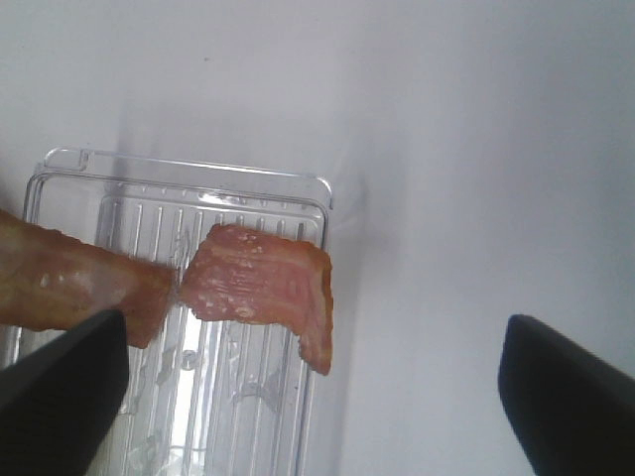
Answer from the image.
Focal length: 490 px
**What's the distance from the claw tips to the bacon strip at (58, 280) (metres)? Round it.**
0.16

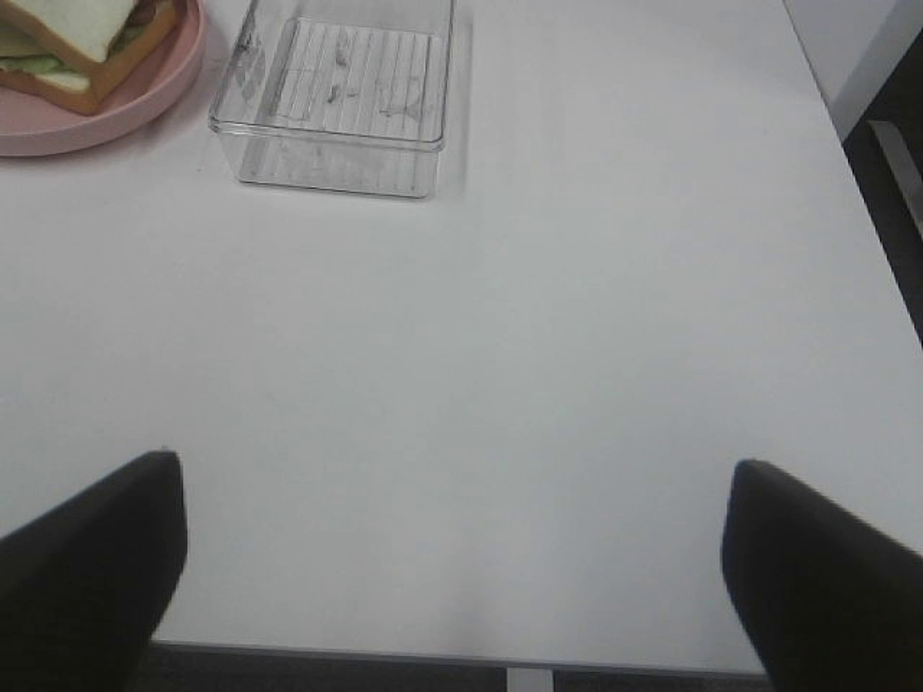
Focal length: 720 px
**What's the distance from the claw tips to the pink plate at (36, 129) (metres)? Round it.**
0.44

